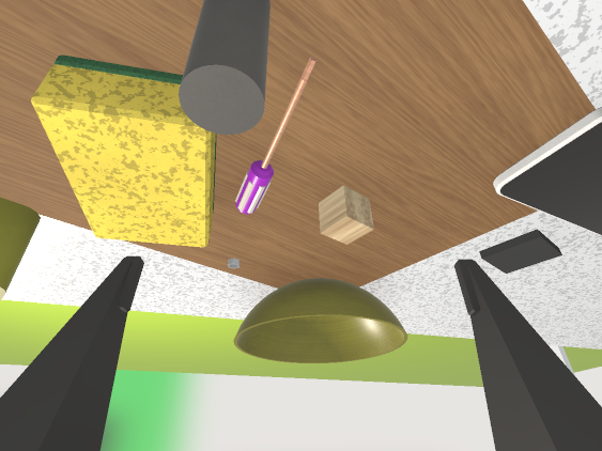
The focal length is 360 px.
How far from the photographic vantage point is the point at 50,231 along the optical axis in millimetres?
267

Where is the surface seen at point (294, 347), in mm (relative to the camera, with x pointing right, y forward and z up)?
(-8, 411, -138)

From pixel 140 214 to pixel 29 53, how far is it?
0.285ft

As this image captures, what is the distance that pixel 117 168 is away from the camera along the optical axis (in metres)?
0.166

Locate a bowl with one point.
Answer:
(320, 330)

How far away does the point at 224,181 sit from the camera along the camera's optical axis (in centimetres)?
22.3

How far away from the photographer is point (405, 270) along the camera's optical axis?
33.5 cm

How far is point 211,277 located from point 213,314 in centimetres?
10.4

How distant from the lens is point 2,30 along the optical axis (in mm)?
141

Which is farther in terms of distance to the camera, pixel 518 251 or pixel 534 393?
pixel 518 251

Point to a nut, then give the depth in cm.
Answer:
(233, 263), 30.4 cm

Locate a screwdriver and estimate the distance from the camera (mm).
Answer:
[262,168], 200 mm

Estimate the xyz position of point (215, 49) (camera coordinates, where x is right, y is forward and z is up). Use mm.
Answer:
(-24, 98, 49)

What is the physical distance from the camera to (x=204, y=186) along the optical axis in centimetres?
17.8

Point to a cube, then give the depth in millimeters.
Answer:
(345,215), 216 millimeters

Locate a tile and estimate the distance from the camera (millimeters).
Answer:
[521,252], 295 millimeters

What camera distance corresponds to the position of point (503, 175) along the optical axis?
0.717 ft

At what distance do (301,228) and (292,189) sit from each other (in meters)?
0.046

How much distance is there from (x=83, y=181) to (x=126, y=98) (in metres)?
0.055

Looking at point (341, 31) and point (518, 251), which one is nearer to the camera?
point (341, 31)

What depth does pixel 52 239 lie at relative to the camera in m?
0.277

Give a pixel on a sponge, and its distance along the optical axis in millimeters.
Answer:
[129,151], 157 millimeters
